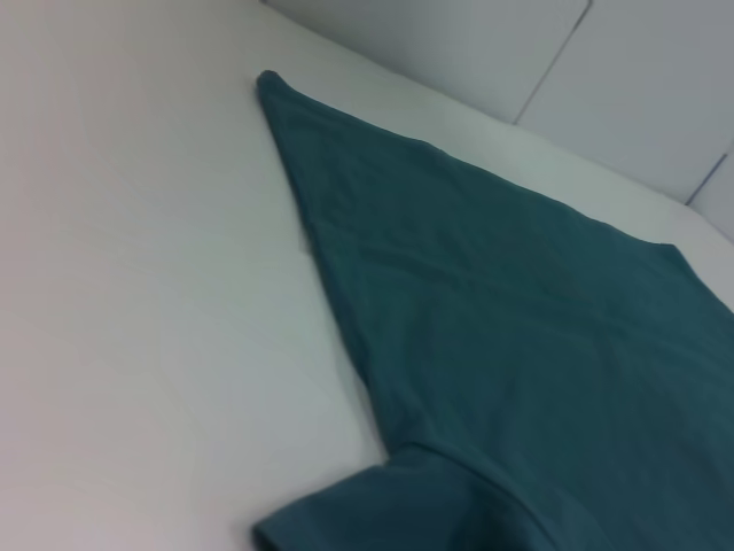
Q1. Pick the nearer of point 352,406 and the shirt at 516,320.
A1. point 352,406

